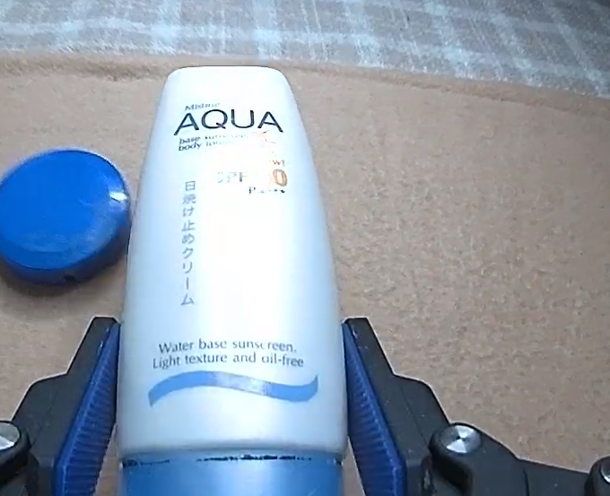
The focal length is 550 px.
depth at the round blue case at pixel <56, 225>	0.160 m
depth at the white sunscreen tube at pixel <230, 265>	0.104 m
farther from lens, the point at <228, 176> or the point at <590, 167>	The point at <590, 167>
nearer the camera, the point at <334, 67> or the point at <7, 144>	The point at <7, 144>
